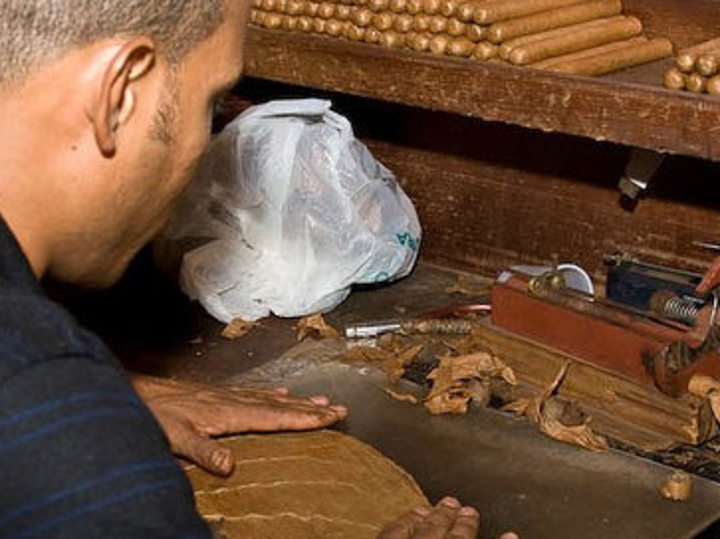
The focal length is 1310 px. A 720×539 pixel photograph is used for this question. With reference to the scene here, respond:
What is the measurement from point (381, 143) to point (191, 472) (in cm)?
150

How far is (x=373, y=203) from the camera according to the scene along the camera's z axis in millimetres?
3437

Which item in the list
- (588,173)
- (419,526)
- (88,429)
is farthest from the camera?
(588,173)

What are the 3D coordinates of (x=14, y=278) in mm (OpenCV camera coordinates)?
(-370, 10, 1404)

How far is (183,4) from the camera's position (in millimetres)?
1469

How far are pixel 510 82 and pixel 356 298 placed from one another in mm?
849

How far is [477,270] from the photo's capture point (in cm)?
353

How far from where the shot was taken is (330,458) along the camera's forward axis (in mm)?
2432

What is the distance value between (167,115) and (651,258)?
1879 millimetres

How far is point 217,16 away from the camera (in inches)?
60.2

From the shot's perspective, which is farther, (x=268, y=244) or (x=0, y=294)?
(x=268, y=244)

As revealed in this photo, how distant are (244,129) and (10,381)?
225 cm

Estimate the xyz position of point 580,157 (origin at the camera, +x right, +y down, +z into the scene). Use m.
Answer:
(0.55, -0.28, 3.26)

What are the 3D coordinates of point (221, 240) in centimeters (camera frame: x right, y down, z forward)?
(-35, -7, 333)

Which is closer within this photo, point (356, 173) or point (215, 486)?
point (215, 486)

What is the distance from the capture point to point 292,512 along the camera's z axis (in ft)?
7.45

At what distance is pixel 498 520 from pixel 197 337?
1162mm

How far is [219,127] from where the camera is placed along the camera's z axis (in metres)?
3.67

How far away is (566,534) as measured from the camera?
2178mm

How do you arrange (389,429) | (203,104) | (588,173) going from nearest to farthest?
(203,104)
(389,429)
(588,173)

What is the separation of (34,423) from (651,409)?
1716mm

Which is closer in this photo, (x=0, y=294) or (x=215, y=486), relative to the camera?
(x=0, y=294)

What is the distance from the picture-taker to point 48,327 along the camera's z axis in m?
1.26
